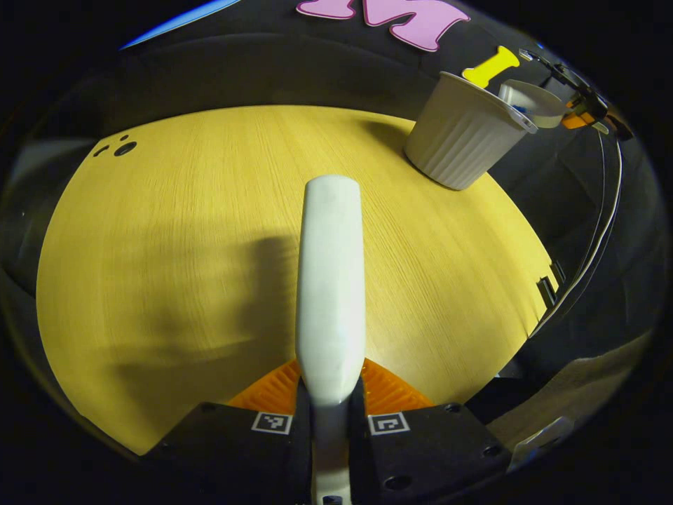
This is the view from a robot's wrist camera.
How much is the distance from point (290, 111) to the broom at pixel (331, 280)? 18 inches
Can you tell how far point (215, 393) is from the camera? 5 inches
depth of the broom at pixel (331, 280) 4 inches
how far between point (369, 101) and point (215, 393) 27 inches
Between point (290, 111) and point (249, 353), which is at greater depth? point (290, 111)
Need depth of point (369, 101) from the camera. 17 inches
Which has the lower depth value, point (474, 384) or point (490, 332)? point (474, 384)
